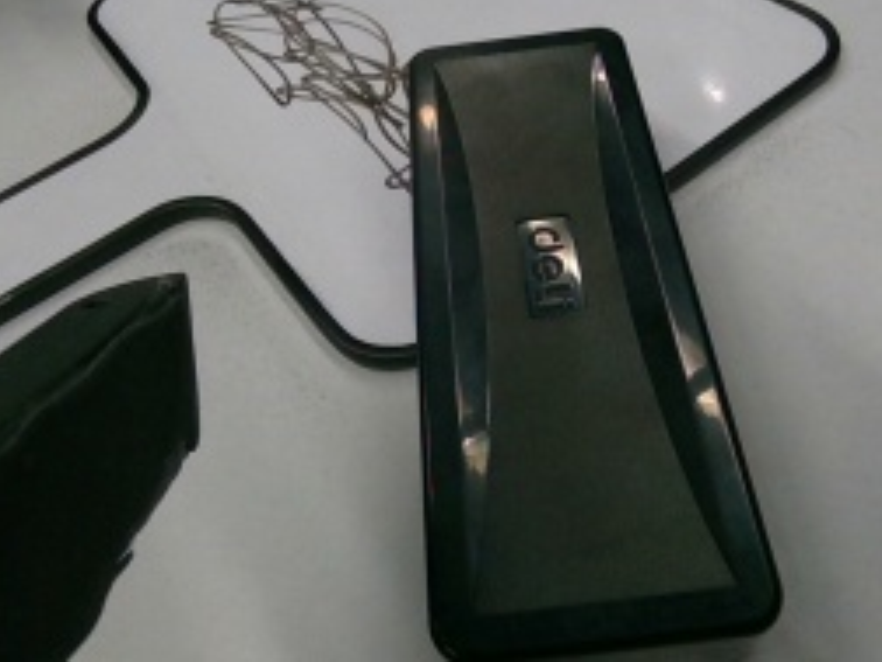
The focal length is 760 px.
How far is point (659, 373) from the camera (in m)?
0.12
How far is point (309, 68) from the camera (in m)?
0.23
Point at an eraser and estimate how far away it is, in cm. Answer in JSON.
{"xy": [565, 331], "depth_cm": 12.8}
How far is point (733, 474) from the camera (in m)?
0.11
